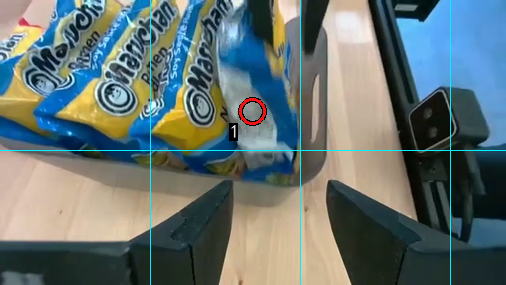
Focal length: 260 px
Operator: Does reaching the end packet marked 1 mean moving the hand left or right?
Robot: left
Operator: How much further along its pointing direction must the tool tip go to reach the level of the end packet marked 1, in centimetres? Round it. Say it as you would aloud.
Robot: three centimetres
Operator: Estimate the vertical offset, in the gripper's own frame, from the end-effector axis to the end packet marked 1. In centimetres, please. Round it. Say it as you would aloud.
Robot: three centimetres up
